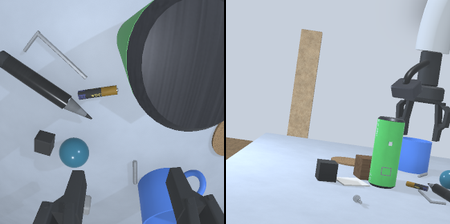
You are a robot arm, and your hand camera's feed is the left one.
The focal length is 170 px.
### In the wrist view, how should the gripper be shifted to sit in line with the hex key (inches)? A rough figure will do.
left by 3, up by 3

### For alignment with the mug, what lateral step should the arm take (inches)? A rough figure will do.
right by 2

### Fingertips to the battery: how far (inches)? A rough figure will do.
4

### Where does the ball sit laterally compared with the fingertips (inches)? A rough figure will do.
left by 2

